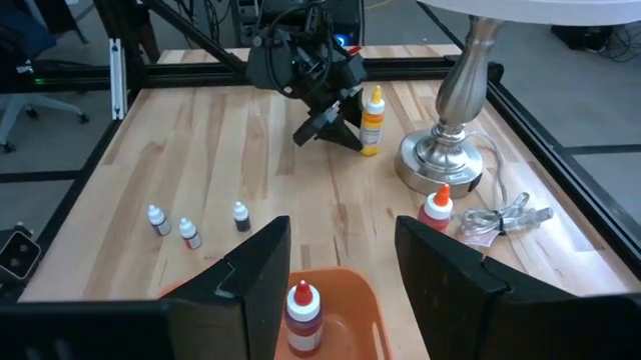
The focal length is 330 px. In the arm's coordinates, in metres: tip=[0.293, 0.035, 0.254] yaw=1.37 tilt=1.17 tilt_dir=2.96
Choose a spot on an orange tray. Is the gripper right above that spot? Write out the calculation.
Orange tray: at (355, 340)
Going straight down, the gripper lands: below the picture
Offset right in the picture: about 0.015 m
Offset up in the picture: about 0.059 m
Picture right, in the arm's axes = (cos(yaw), sin(yaw)) = (cos(1.37), sin(1.37)) = (0.199, 0.980)
Picture up, in the arm's axes = (-sin(yaw), cos(yaw)) = (-0.980, 0.199)
Move = offset right * picture right + offset up * picture up = 0.015 * (0.199, 0.980) + 0.059 * (-0.980, 0.199) = (-0.055, 0.026) m
New position = tip + move = (0.293, 0.035) + (-0.055, 0.026) = (0.238, 0.061) m
Length of the move = sqrt((-0.055)^2 + 0.026^2) = 0.061 m
Lined up (within 0.02 m)? 0.061 >= 0.02, so no
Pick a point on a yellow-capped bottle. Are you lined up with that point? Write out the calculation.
Yellow-capped bottle: at (375, 110)
Going straight down, the gripper lands: below the picture
Offset right in the picture: about 0.065 m
Offset up in the picture: about 0.354 m
Picture right, in the arm's axes = (cos(yaw), sin(yaw)) = (cos(1.37), sin(1.37)) = (0.199, 0.980)
Picture up, in the arm's axes = (-sin(yaw), cos(yaw)) = (-0.980, 0.199)
Move = offset right * picture right + offset up * picture up = 0.065 * (0.199, 0.980) + 0.354 * (-0.980, 0.199) = (-0.334, 0.134) m
New position = tip + move = (0.293, 0.035) + (-0.334, 0.134) = (-0.041, 0.169) m
Length of the move = sqrt((-0.334)^2 + 0.134^2) = 0.360 m
Lined up (within 0.02 m)? 0.360 >= 0.02, so no
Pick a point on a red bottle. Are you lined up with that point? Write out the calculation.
Red bottle: at (435, 211)
Going straight down, the gripper lands: below the picture
Offset right in the picture: about 0.104 m
Offset up in the picture: about 0.159 m
Picture right, in the arm's axes = (cos(yaw), sin(yaw)) = (cos(1.37), sin(1.37)) = (0.199, 0.980)
Picture up, in the arm's axes = (-sin(yaw), cos(yaw)) = (-0.980, 0.199)
Move = offset right * picture right + offset up * picture up = 0.104 * (0.199, 0.980) + 0.159 * (-0.980, 0.199) = (-0.135, 0.134) m
New position = tip + move = (0.293, 0.035) + (-0.135, 0.134) = (0.158, 0.169) m
Length of the move = sqrt((-0.135)^2 + 0.134^2) = 0.190 m
Lined up (within 0.02 m)? 0.190 >= 0.02, so no
